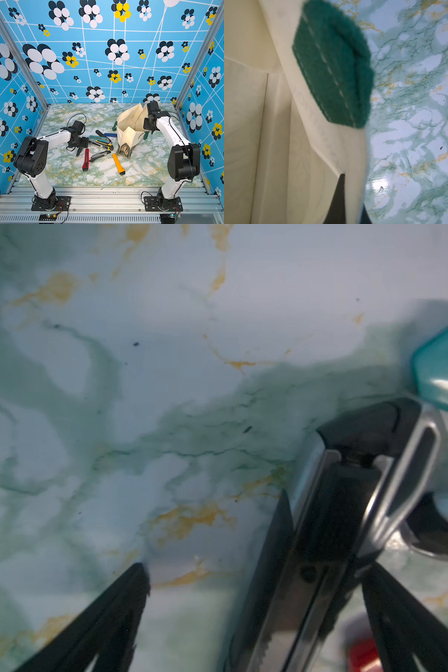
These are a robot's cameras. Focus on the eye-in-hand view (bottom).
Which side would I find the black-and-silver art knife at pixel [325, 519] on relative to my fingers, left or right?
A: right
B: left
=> A: right
